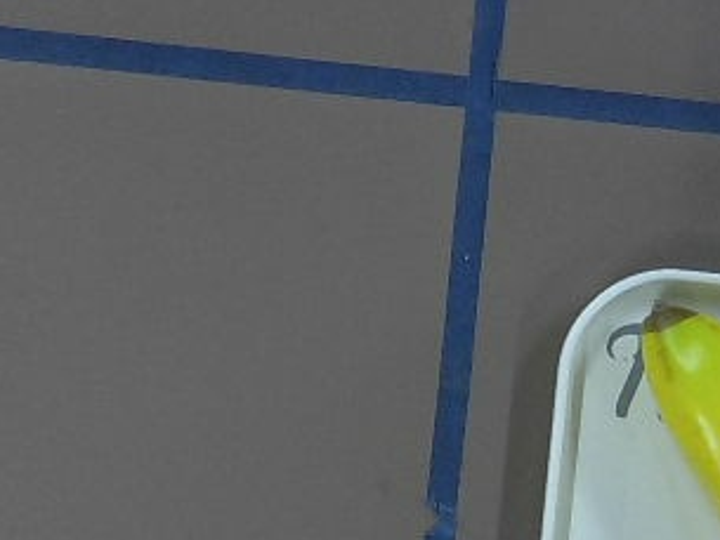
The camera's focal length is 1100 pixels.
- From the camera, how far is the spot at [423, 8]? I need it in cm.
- around 35.2 centimetres
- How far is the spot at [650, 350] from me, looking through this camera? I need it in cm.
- around 33.2 centimetres
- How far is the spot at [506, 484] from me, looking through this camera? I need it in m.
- around 0.350 metres
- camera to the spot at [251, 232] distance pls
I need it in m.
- around 0.348 metres
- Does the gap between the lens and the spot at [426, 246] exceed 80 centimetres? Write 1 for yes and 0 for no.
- 0
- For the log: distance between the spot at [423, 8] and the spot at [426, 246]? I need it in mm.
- around 75 millimetres
